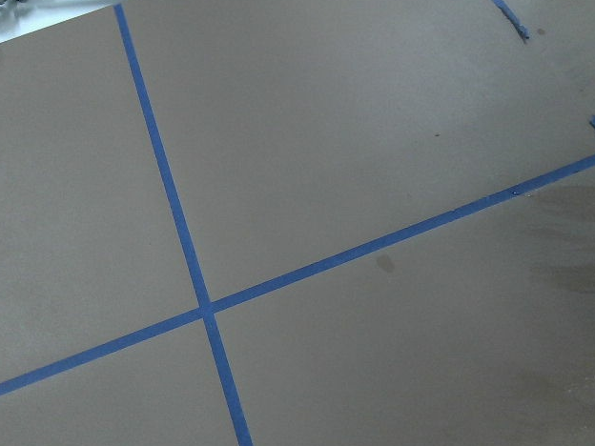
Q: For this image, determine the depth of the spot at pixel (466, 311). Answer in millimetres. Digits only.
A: 365
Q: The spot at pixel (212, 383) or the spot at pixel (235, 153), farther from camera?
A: spot at pixel (235, 153)
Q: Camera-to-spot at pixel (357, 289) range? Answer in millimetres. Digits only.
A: 379
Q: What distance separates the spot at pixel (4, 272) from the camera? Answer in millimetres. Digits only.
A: 409
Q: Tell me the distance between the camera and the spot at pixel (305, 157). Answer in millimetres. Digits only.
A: 433
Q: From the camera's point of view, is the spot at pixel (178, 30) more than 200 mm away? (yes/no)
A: Yes
